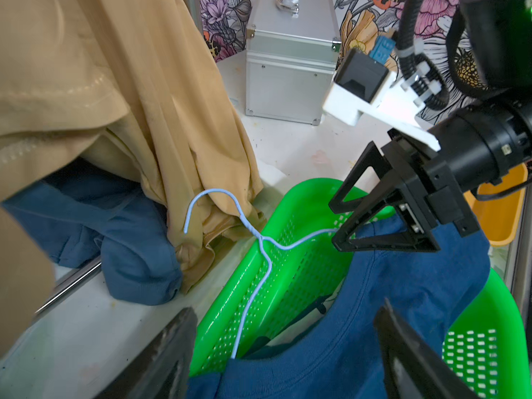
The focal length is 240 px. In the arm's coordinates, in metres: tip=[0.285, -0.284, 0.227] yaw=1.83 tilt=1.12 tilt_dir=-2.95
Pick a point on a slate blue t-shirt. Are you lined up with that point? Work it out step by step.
Slate blue t-shirt: pixel (329, 371)
Spot straight below the gripper: (266, 354)
Offset right in the picture ≈ 0.055 m
Offset up in the picture ≈ -0.011 m
Picture right, in the arm's axes = (cos(yaw), sin(yaw)) = (cos(1.83), sin(1.83)) = (-0.256, 0.967)
Picture up, in the arm's axes = (-sin(yaw), cos(yaw)) = (-0.967, -0.256)
Move = offset right · picture right + offset up · picture up = 0.055 · (-0.256, 0.967) + (-0.011) · (-0.967, -0.256) = (-0.003, 0.056) m
Target = tip + move = (0.285, -0.284) + (-0.003, 0.056) = (0.282, -0.228) m
Distance to move = √((-0.003)² + 0.056²) = 0.056 m
Lined up (within 0.02 m)? 0.056 ≥ 0.02, so no
